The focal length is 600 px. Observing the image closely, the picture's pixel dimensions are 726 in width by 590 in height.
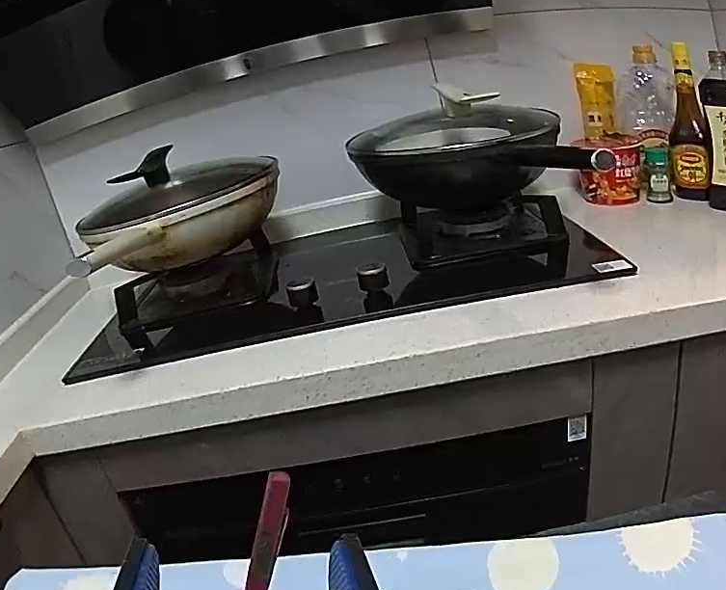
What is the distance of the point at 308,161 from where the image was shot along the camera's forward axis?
111.6cm

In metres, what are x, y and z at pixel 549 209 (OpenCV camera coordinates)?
(0.264, -0.126, 0.814)

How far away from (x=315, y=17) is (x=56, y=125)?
52.0cm

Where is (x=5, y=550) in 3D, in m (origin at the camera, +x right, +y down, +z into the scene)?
(-0.388, 0.273, 0.525)

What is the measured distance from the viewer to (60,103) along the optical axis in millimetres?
968

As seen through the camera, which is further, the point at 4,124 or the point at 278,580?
the point at 4,124

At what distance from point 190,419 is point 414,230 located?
47.5 cm

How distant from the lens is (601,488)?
698 mm

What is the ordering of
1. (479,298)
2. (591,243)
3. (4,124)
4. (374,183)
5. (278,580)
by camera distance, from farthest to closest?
(4,124) → (374,183) → (591,243) → (479,298) → (278,580)

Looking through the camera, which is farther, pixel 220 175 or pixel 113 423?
pixel 220 175

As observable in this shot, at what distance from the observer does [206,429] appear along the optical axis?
0.635 meters

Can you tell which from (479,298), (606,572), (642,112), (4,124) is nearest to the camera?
(606,572)

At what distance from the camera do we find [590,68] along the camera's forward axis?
104.2cm

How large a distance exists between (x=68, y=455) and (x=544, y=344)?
22.12 inches

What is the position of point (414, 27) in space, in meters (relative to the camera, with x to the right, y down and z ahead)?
(0.108, -0.475, 0.986)

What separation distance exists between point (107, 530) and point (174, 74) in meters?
0.769

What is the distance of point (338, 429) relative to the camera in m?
0.644

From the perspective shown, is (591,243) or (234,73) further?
(234,73)

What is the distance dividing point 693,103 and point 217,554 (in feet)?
3.470

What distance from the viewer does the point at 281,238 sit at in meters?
1.138

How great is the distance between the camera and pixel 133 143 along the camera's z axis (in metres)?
1.084

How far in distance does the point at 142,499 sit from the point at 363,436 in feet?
0.963

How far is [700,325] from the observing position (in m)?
0.607
